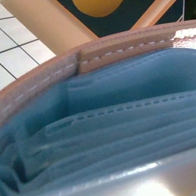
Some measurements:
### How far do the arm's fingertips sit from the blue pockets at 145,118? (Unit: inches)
Approx. 1.5in.

